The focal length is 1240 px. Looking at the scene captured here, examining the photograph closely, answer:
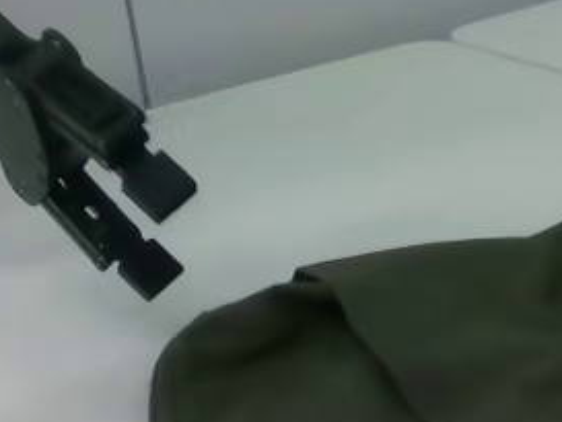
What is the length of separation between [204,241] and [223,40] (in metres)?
0.300

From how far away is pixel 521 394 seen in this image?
423 mm

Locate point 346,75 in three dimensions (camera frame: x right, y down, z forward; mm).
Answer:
(44, -90, 822)

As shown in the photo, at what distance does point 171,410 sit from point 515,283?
14.4 centimetres

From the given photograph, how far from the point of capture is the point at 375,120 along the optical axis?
72.7cm

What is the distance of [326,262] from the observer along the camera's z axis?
52.4 centimetres

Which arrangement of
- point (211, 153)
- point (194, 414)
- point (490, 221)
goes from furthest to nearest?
point (211, 153)
point (490, 221)
point (194, 414)

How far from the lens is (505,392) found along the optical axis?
426 mm

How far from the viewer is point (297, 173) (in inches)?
26.18

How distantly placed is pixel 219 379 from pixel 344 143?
0.267 meters

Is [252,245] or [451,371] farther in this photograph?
[252,245]

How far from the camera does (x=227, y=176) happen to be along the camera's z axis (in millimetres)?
677

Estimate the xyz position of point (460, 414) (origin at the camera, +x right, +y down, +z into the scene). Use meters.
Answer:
(0.059, 0.067, 0.417)

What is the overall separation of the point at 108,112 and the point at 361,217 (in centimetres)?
18.8

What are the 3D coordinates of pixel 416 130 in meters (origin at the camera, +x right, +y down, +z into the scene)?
(0.077, -0.045, 0.702)

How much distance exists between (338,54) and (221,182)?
0.860 feet

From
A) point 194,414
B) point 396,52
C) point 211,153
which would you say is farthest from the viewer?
point 396,52

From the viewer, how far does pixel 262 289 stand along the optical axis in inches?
21.32

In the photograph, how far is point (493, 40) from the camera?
85.2 centimetres

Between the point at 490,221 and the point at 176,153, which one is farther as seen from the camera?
the point at 176,153

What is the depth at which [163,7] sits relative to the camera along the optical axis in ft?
2.755

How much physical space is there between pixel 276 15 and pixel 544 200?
0.344 meters
